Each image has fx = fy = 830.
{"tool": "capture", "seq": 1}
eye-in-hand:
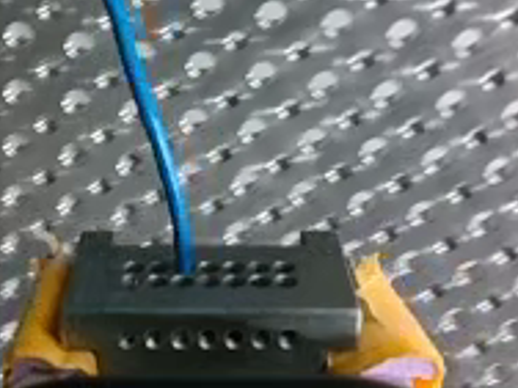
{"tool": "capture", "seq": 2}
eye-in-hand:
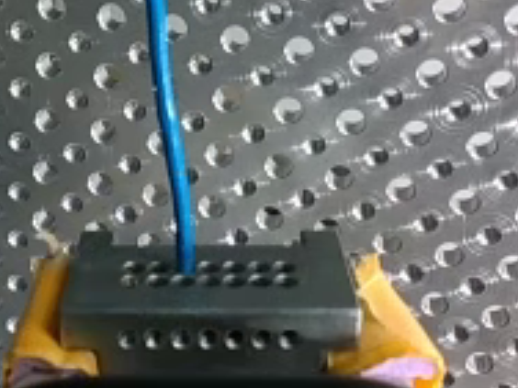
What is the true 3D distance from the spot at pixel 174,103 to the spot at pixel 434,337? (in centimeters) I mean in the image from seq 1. 12.6 cm
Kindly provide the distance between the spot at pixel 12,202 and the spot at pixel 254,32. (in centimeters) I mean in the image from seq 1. 10.7 cm
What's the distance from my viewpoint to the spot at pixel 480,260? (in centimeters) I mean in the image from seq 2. 27.9 cm
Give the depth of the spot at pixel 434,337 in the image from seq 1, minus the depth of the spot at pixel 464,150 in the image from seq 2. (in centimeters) 4.3 cm
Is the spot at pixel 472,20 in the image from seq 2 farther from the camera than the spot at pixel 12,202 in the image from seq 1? No
